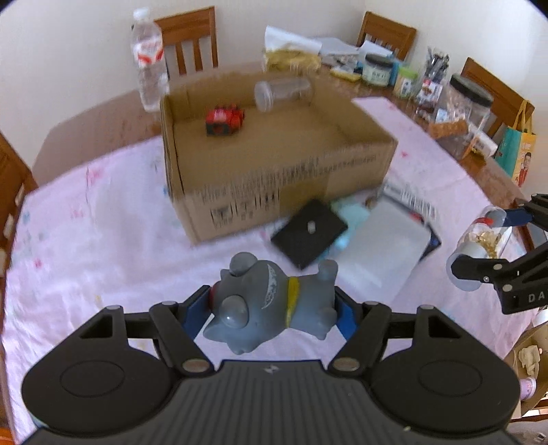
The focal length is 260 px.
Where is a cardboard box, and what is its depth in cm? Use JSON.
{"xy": [316, 147], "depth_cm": 33.8}
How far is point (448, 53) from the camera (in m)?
0.759
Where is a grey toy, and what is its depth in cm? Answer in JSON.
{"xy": [256, 300], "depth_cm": 12.0}
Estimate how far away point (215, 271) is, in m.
0.247
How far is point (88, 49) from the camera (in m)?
0.704
